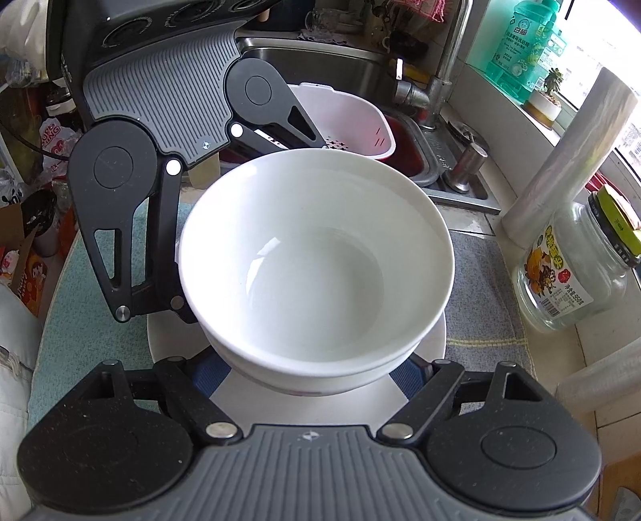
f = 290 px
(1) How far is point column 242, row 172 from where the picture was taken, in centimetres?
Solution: 12.4 centimetres.
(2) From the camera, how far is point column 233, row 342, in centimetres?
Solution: It's 8.3 centimetres away.
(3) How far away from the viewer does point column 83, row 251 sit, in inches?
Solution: I'd estimate 8.4 inches.
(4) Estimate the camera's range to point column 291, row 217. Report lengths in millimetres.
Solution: Roughly 142 millimetres.
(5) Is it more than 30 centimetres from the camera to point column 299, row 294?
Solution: nope
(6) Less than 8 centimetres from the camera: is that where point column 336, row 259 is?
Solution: nope
